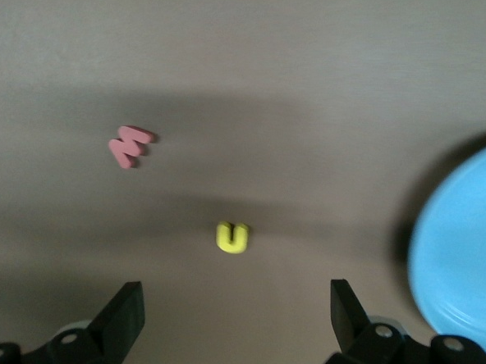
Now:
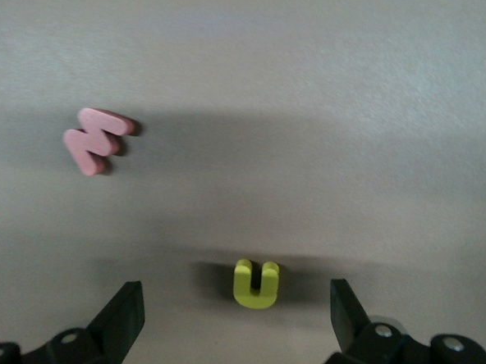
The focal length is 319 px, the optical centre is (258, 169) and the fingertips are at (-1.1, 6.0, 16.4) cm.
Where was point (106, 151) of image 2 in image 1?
[136, 153]
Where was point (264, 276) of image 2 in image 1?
[238, 232]
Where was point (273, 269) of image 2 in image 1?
[244, 228]
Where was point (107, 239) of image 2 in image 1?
[137, 210]
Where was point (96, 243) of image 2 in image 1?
[129, 213]
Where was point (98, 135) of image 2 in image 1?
[131, 143]
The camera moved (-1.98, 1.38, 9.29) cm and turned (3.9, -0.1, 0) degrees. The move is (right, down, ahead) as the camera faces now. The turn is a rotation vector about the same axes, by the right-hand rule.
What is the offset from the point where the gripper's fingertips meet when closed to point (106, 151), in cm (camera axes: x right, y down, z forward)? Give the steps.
Match in image 1: (136, 153)
Lens distortion: small
Corrected for the turn = (136, 153) rotated by (-3.9, 0.1, 0) degrees = (137, 175)
Parallax in x = 137 − 106 = 31 px
Pixels from centre = 137 − 258 = -121 px
Depth = (focal length × move right − pixels from centre × move ahead) / parallax = (319 × (-1.98) − (-121) × 9.29) / 31 = (-631.62 − (-1124.09)) / 31 = 492.47 / 31 = 15.9 cm
Right of the camera = (x − centre x) × depth / focal length = (106 − 258) × 15.9 / 319 = -7.6 cm
Down from the camera = (y − centre y) × depth / focal length = (151 − 169) × 15.9 / 319 = -0.9 cm
Offset = (right, down, depth) − fingertips = (-7.6, -0.9, 15.9) − (-1.1, 6.0, 16.4) = (-6.5, -6.9, -0.5) cm
Is that point where the fingertips would close? no
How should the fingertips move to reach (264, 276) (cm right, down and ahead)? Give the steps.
Match in image 1: (238, 232)
Lens distortion: small
Corrected for the turn = (238, 232) rotated by (-3.9, 0.1, 0) degrees = (238, 255)
Parallax in x = 238 − 264 = -26 px
Pixels from centre = 238 − 258 = -20 px
Depth = (focal length × move right − pixels from centre × move ahead) / parallax = (319 × (-1.98) − (-20) × 9.29) / (-26) = (-631.62 − (-185.8)) / (-26) = -445.82 / (-26) = 17.1 cm
Right of the camera = (x − centre x) × depth / focal length = (264 − 258) × 17.1 / 319 = 0.3 cm
Down from the camera = (y − centre y) × depth / focal length = (276 − 169) × 17.1 / 319 = 5.7 cm
Offset = (right, down, depth) − fingertips = (0.3, 5.7, 17.1) − (-1.1, 6.0, 16.4) = (1.4, -0.3, 0.7) cm
Is that point where the fingertips would close? maybe
